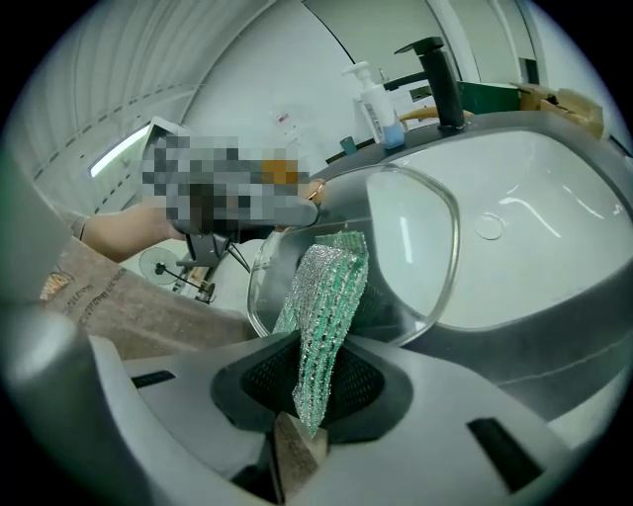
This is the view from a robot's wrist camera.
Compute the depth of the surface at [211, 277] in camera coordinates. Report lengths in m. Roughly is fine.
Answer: The surface at [211, 277] sits about 2.84 m away.
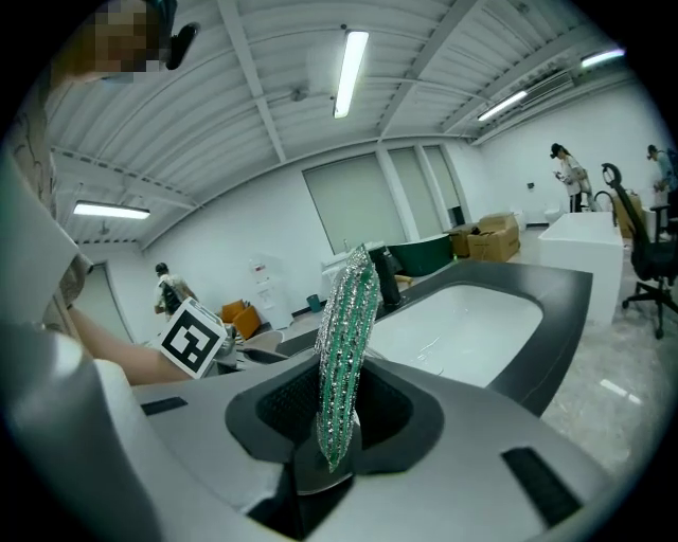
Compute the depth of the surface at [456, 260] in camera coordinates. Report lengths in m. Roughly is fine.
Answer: The surface at [456, 260] sits about 2.45 m away.
